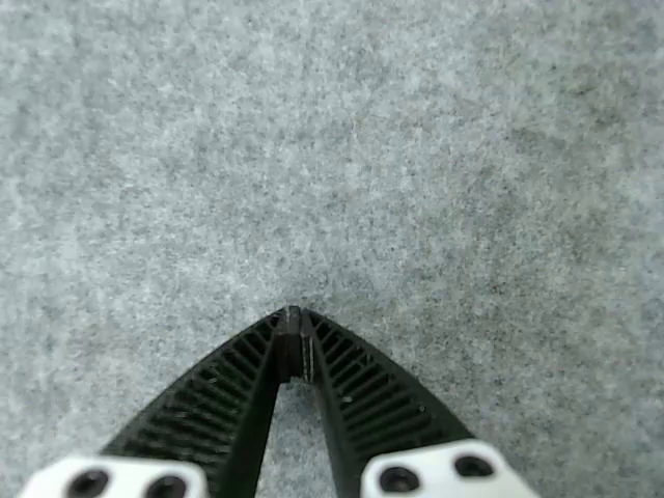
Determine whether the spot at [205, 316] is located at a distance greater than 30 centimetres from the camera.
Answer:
no
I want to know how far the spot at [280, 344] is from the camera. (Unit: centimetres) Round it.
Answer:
about 11 centimetres
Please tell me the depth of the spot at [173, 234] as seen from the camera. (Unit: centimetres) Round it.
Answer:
about 13 centimetres
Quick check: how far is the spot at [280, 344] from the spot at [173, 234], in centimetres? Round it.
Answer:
about 5 centimetres
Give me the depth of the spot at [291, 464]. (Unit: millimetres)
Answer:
about 126 millimetres
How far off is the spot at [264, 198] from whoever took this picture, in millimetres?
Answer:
about 129 millimetres
